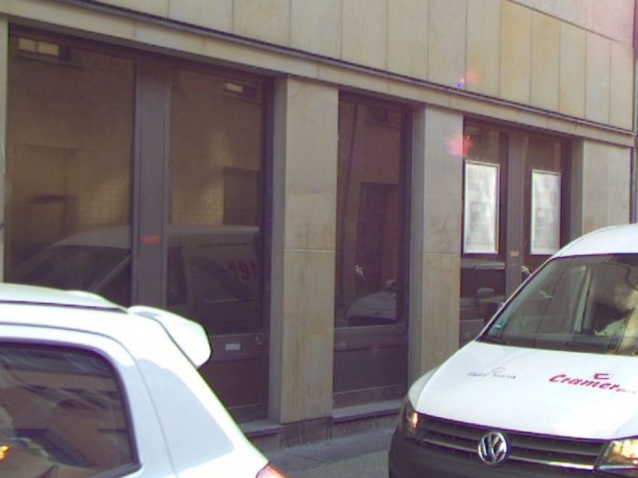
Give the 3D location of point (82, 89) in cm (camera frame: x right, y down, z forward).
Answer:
(-151, -91, 594)

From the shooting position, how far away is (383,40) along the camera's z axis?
8.10 m

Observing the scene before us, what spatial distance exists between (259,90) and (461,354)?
2.86 meters

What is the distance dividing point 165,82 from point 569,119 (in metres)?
5.46

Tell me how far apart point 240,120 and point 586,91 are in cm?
521

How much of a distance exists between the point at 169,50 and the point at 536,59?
15.8 feet

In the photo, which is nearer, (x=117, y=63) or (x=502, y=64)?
(x=117, y=63)

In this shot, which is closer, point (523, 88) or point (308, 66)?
point (308, 66)

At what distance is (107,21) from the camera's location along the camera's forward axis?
593cm

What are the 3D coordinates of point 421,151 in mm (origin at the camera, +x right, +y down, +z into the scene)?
(893, -745, 8676)

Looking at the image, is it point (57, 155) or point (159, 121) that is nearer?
point (57, 155)

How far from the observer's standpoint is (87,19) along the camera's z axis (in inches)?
228

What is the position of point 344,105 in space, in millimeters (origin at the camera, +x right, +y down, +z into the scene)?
(192, -1050, 7904)

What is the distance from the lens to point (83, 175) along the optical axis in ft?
20.1

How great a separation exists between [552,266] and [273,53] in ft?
8.22

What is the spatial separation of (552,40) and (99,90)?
5863mm

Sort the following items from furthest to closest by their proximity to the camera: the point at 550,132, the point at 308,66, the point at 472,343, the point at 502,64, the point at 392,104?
the point at 550,132 → the point at 502,64 → the point at 392,104 → the point at 308,66 → the point at 472,343

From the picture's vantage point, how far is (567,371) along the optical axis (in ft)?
15.4

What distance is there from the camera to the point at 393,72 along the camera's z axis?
26.7 feet

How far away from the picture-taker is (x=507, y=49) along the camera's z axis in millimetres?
9651

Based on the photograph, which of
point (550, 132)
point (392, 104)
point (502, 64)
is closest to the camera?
point (392, 104)

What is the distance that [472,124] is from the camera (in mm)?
9496

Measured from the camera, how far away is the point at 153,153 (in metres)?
6.40
